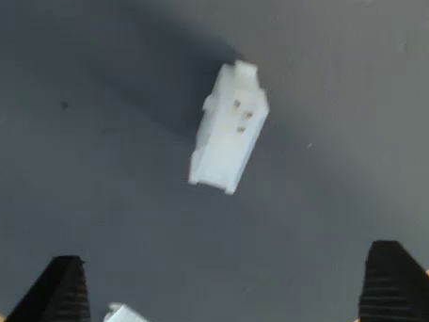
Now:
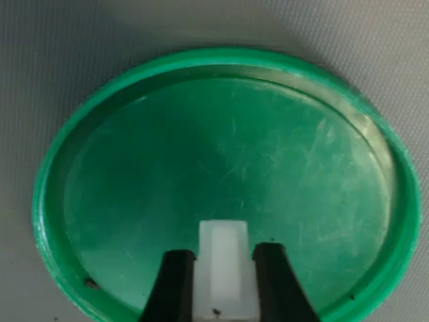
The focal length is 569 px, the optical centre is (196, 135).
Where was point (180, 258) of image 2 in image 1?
on the gripper
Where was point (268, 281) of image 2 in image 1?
on the gripper
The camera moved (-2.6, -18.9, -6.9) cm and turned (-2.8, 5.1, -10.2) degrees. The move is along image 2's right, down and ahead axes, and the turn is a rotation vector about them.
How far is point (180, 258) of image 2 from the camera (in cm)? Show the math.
Match in image 1: it moves with the camera, so can't triangulate
Estimated depth ≈ 10.3 cm
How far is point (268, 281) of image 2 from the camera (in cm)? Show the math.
Match in image 1: it moves with the camera, so can't triangulate
Estimated depth ≈ 9.2 cm
